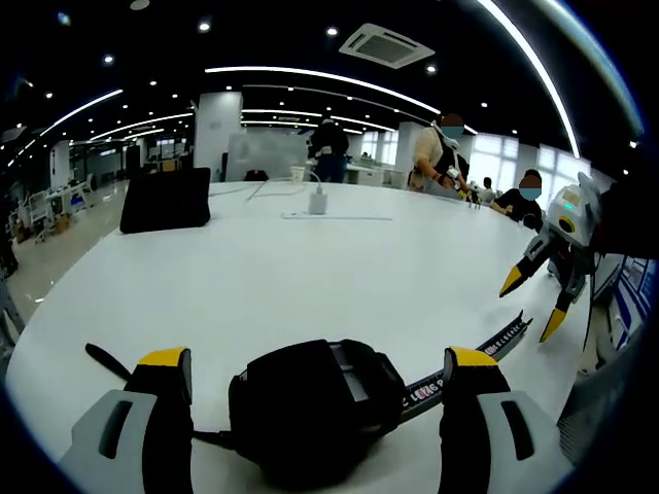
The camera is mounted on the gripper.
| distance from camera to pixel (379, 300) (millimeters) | 258 |
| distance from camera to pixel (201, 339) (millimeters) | 169 |
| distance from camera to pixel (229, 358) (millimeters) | 158 |
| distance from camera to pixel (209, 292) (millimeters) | 232 |
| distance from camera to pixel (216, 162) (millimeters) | 4462 |
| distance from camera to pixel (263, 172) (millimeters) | 1074 |
